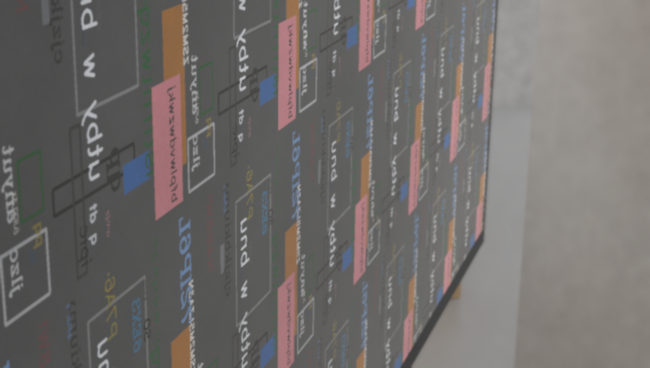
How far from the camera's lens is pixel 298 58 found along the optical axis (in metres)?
0.359

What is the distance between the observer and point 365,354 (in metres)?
0.475

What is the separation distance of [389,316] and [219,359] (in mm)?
189

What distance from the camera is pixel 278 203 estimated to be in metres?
0.356

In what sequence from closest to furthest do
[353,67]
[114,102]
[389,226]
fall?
[114,102] < [353,67] < [389,226]

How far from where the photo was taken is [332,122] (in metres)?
0.398

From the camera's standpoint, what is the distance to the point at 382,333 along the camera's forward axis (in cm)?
49.9

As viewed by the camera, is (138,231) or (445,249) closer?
(138,231)

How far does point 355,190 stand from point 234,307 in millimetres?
113

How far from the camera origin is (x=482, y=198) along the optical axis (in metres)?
0.693

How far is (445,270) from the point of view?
0.612 metres

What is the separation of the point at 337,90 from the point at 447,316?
8.163 feet

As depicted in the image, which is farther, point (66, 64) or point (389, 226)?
point (389, 226)

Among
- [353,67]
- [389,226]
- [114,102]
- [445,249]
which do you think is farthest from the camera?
[445,249]

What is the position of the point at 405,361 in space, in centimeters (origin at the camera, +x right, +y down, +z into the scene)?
(3.6, 8.0, 54.8)

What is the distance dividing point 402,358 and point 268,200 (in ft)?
0.695

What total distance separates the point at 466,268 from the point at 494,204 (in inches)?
116.99

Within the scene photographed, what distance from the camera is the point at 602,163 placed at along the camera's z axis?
3.434ft

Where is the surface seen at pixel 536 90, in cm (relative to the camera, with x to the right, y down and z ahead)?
(20.6, -9.1, 118.5)

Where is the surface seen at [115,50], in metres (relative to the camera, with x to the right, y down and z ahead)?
(-0.043, -0.027, 0.248)

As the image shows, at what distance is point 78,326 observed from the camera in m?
0.247

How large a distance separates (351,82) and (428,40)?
112 mm
